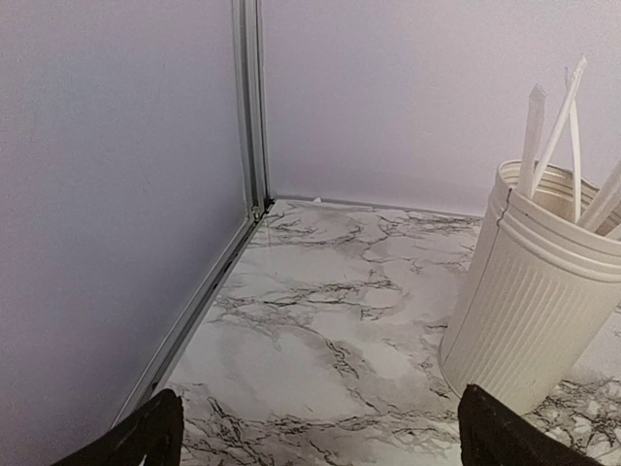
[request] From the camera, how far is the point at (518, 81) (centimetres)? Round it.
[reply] About 35 centimetres.
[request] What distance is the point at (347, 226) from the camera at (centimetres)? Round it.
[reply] About 41 centimetres.
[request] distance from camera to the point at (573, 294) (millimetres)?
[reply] About 127 millimetres.
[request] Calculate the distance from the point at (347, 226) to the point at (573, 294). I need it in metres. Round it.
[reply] About 0.30 metres.
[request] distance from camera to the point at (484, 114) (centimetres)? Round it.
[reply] About 39 centimetres.
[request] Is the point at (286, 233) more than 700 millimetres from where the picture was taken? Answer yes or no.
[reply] No.
